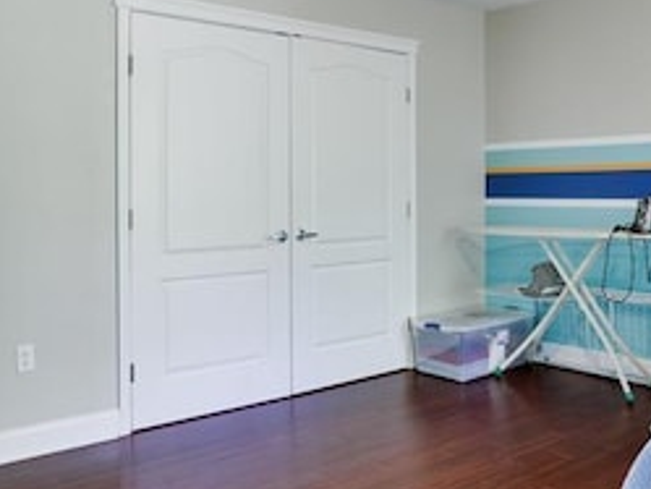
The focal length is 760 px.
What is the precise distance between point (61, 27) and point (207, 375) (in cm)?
188

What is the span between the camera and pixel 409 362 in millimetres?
5075

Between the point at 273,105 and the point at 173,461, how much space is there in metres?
1.93

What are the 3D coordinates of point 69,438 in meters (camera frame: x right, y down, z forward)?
(-1.14, 0.87, 3.80)

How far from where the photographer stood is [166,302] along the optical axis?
4.08 m

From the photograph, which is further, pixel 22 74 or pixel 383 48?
pixel 383 48

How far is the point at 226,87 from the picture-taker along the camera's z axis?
13.7 ft

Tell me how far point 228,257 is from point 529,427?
5.93 ft

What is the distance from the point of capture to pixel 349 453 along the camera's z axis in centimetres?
354

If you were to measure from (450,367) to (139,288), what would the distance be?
193cm

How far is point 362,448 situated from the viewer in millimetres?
3595

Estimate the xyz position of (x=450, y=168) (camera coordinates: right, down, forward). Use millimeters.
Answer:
(895, -535, 5219)

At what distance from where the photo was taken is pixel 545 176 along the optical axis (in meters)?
4.98

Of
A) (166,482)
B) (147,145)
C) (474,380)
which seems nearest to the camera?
(166,482)

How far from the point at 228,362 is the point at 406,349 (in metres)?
1.29

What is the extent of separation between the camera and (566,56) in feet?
15.7

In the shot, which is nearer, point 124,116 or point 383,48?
point 124,116

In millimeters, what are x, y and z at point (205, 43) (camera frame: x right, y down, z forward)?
(-612, -1075, 4093)

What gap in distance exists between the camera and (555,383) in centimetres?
453

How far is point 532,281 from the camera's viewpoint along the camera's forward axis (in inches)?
188

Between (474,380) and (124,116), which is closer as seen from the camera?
(124,116)

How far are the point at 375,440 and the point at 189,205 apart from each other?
1.53 metres

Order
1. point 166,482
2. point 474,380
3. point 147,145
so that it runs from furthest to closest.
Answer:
1. point 474,380
2. point 147,145
3. point 166,482
